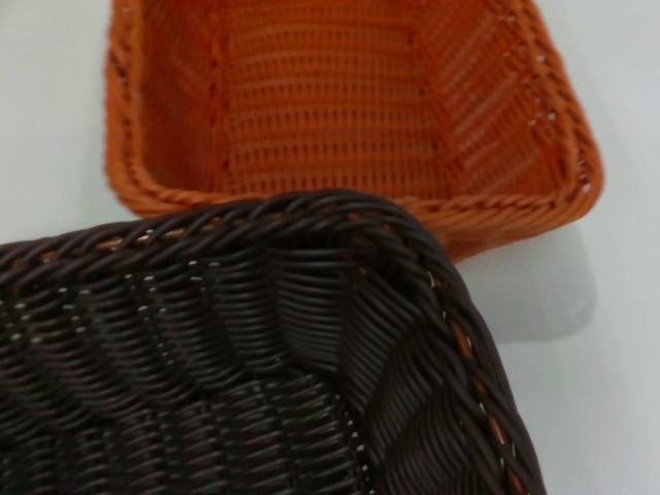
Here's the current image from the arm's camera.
Prompt: Give the 3D distance separating pixel column 582, row 284 and pixel column 634, row 268. No need to be exact.
Response: The distance separating pixel column 582, row 284 and pixel column 634, row 268 is roughly 3 cm.

Prompt: Give the 3D distance separating pixel column 46, row 163 and pixel column 552, row 277. No need to be exact.
Response: The distance separating pixel column 46, row 163 and pixel column 552, row 277 is roughly 28 cm.

Prompt: Give the 3D distance separating pixel column 83, row 99 and pixel column 551, row 287. No need to be exact.
Response: The distance separating pixel column 83, row 99 and pixel column 551, row 287 is roughly 29 cm.

Prompt: How far does the camera sit from pixel column 582, row 284? No need to be exact.
Response: From the look of it, pixel column 582, row 284 is 34 cm from the camera.

Prompt: depth of pixel column 552, row 277
No need to be exact.
Response: Measured from the camera, pixel column 552, row 277 is 34 cm away.

Prompt: Looking at this photo, is pixel column 604, row 413 farther from the camera than pixel column 634, row 268?
Response: no

Prompt: Less than 60 cm between the lens and pixel column 83, row 99?
Response: yes

